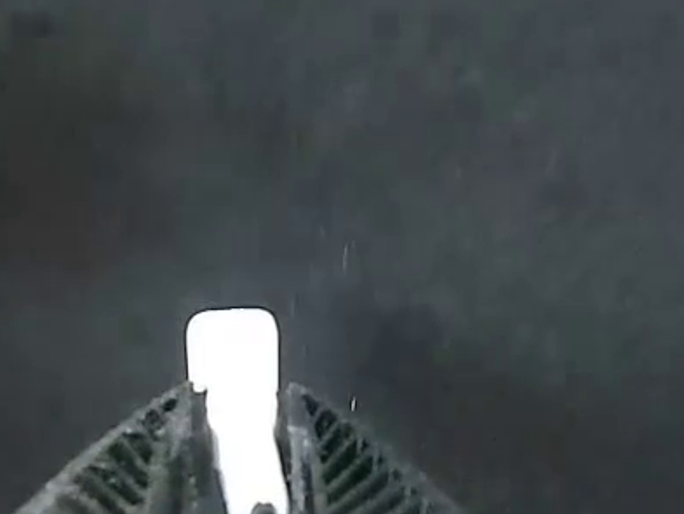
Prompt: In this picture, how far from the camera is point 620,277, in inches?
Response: 7.0 inches

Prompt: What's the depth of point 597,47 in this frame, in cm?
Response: 17.6 centimeters

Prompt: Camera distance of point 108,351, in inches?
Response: 6.7 inches

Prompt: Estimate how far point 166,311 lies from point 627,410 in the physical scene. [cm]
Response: 10.4 centimeters

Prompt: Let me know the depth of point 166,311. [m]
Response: 0.171 meters

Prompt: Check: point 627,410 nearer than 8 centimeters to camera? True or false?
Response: false

